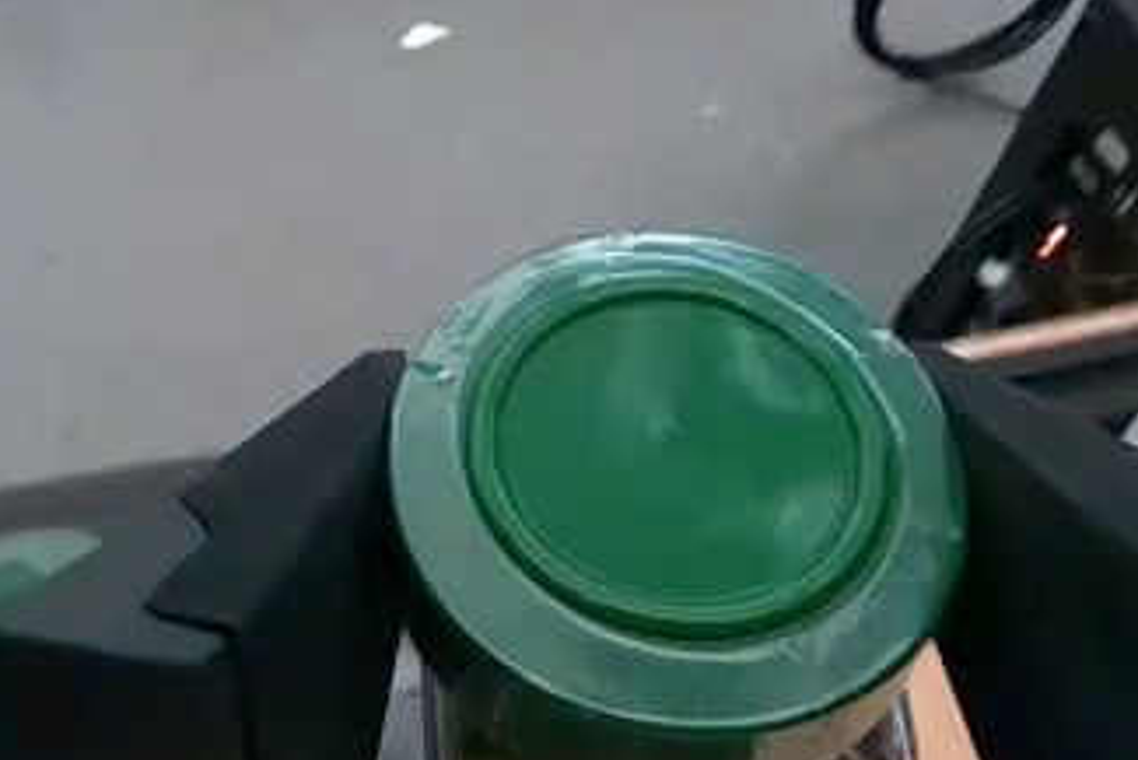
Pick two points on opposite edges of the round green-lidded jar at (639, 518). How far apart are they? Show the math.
Physical size ≈ 4.2 cm
Edges: (397, 518), (961, 518)
Size in pixels = 961 − 397 = 564 px
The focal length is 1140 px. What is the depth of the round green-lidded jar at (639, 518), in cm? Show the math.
Depth = focal length × physical size / size in pixels = 1140 × 4.2 / 564 = 8.5 cm
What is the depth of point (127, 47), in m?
1.437
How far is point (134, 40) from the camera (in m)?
1.441
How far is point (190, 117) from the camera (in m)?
1.370
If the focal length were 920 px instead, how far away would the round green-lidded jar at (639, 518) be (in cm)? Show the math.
Depth = focal length × physical size / size in pixels = 920 × 4.2 / 564 = 6.9 cm
